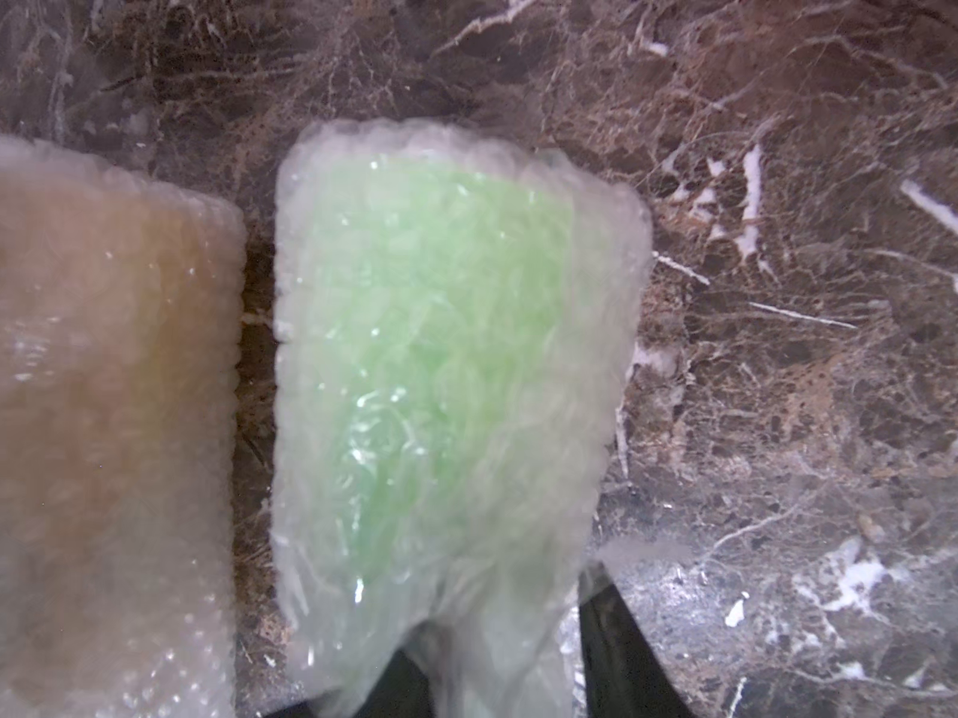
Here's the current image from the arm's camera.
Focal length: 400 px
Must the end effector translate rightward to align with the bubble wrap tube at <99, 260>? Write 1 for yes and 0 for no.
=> 0
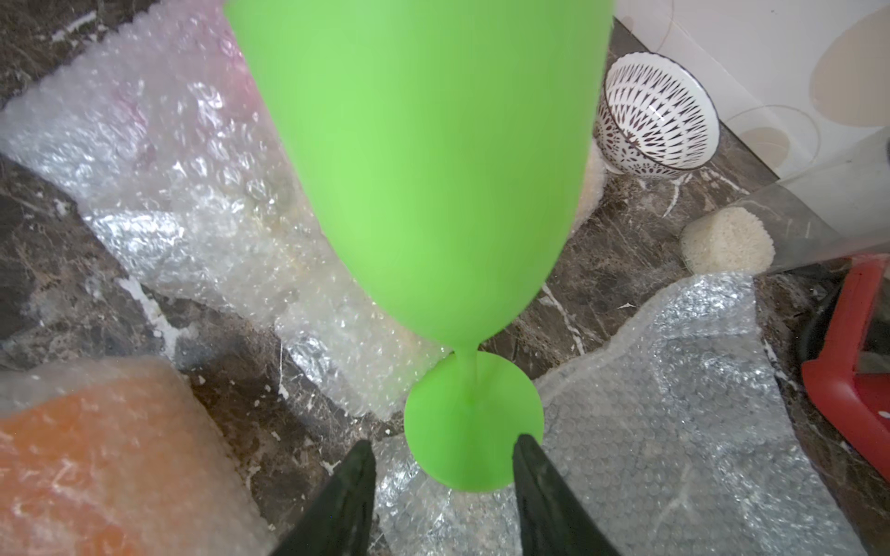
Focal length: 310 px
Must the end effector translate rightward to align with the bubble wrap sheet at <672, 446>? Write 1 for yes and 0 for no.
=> 1
